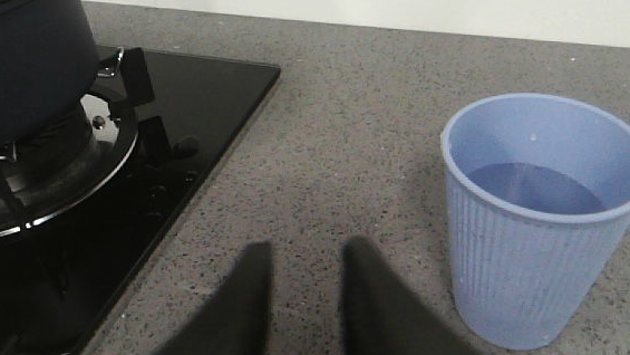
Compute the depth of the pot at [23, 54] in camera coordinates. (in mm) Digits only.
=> 316
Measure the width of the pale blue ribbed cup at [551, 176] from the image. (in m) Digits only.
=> 0.076
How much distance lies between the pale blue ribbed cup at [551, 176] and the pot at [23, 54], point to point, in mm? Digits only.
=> 294
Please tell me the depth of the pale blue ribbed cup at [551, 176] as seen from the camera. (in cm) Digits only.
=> 26.9
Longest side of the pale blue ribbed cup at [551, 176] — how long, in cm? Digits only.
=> 11.4
